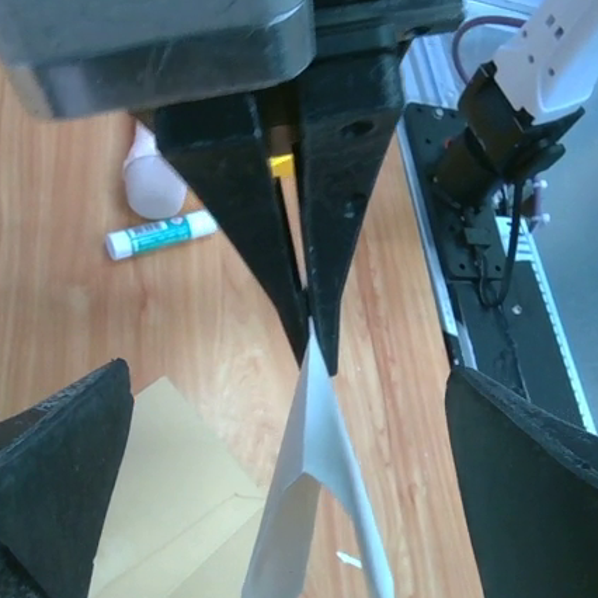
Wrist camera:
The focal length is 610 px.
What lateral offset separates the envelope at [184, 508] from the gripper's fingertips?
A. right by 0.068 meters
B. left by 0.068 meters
B

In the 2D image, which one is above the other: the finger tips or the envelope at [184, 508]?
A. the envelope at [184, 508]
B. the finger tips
B

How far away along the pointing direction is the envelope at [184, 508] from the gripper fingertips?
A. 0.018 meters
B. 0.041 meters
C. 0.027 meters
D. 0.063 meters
D

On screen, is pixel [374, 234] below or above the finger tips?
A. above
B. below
A

